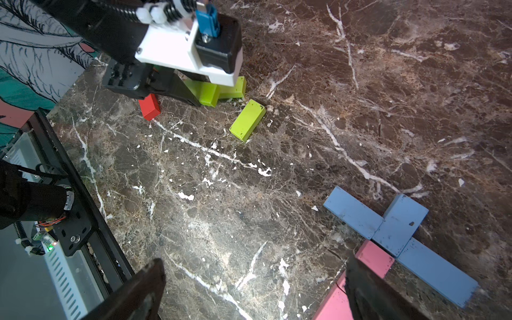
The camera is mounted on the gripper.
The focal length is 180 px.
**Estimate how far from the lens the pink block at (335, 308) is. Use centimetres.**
About 19.7 centimetres from the camera.

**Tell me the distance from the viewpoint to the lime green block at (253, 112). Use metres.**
I'd say 0.285 metres.

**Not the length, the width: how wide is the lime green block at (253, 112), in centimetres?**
Around 3.2 centimetres across.

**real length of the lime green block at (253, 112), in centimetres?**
Roughly 6.1 centimetres at its longest.

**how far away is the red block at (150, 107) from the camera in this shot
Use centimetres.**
The camera is 35.2 centimetres from the red block at (150, 107).

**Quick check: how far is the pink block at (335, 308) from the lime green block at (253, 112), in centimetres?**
They're about 25.6 centimetres apart.

